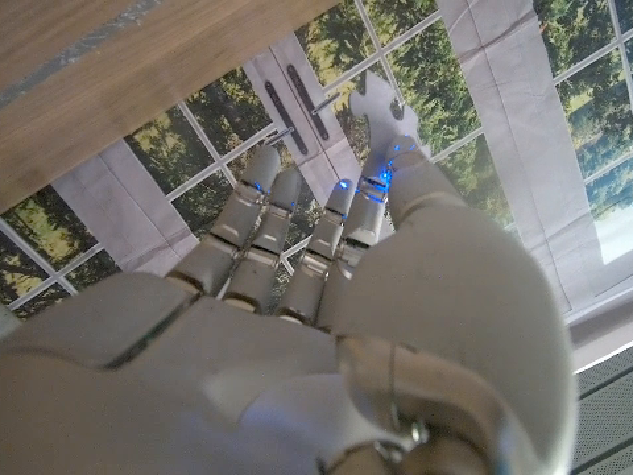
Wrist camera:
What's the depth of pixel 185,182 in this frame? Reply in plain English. Pixel 185,182 sits 547 mm from the camera.
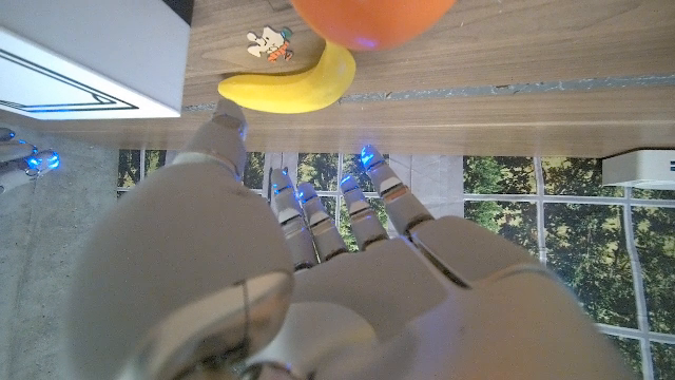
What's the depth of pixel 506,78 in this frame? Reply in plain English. Pixel 506,78 sits 223 mm from the camera.
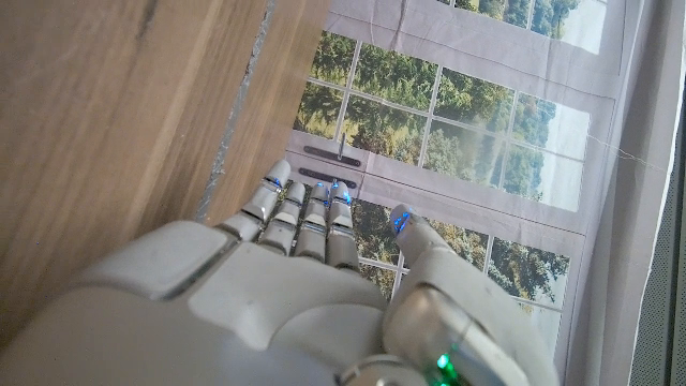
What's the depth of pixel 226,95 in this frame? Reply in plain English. Pixel 226,95 sits 215 mm from the camera.
